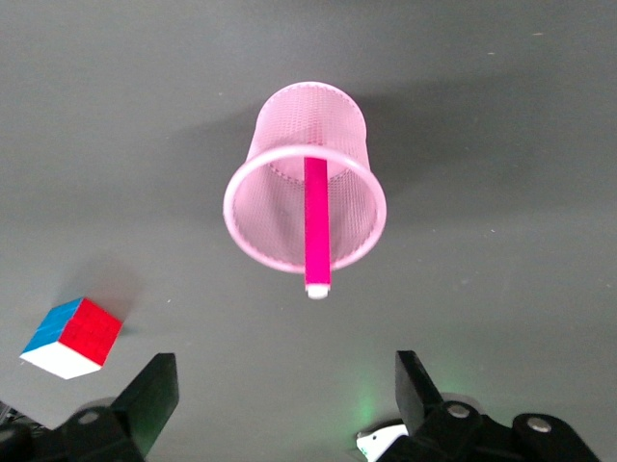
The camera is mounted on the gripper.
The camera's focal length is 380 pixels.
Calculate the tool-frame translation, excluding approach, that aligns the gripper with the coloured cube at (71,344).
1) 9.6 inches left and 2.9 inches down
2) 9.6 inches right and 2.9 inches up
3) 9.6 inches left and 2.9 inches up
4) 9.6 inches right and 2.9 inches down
1
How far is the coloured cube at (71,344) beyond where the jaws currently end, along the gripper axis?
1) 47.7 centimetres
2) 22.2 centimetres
2
